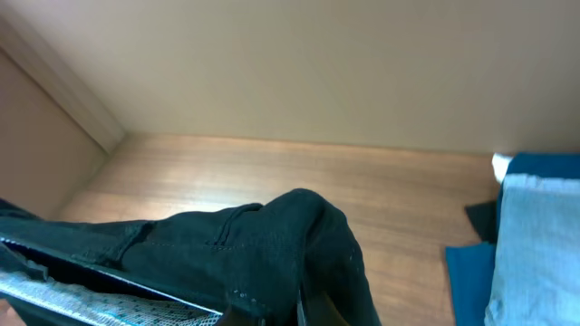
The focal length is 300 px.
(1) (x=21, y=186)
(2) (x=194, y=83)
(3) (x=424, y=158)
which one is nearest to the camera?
(3) (x=424, y=158)

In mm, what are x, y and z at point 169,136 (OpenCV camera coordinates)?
(-423, -93, 1057)

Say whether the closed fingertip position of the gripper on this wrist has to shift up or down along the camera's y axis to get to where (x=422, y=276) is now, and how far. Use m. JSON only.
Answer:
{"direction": "down", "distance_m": 0.185}

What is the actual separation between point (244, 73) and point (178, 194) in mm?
405

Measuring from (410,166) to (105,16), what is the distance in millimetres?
819

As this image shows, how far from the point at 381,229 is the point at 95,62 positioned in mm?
901

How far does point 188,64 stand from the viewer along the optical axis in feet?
2.438

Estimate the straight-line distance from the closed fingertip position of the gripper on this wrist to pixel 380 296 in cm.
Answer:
54.0

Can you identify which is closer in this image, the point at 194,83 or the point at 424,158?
the point at 424,158

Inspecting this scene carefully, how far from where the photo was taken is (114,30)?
0.720 m

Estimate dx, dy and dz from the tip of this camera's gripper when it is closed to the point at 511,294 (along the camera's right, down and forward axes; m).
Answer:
(0.364, 0.181, 0.378)

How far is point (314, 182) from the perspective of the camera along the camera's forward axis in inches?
30.15

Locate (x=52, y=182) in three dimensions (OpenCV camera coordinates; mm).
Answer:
(-756, 65, 936)

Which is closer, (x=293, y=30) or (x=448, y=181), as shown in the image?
(x=293, y=30)

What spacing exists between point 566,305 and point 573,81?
1.195ft

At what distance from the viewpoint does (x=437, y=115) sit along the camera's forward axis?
2.106 feet

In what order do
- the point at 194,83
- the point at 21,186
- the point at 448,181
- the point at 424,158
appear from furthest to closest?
the point at 21,186 > the point at 194,83 > the point at 424,158 > the point at 448,181

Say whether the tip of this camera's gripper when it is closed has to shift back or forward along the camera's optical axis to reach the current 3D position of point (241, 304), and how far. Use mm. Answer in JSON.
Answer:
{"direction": "back", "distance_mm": 32}

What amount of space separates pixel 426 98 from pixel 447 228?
27.5 centimetres

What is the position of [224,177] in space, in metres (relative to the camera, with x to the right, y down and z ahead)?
(-0.183, 0.046, 0.856)

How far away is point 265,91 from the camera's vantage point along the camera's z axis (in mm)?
740

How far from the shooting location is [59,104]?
3.022 feet

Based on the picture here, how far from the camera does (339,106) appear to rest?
2.324 ft

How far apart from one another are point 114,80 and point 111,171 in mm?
319

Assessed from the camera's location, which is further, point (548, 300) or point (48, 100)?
point (48, 100)

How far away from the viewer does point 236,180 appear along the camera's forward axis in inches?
33.02

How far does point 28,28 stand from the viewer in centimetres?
80.2
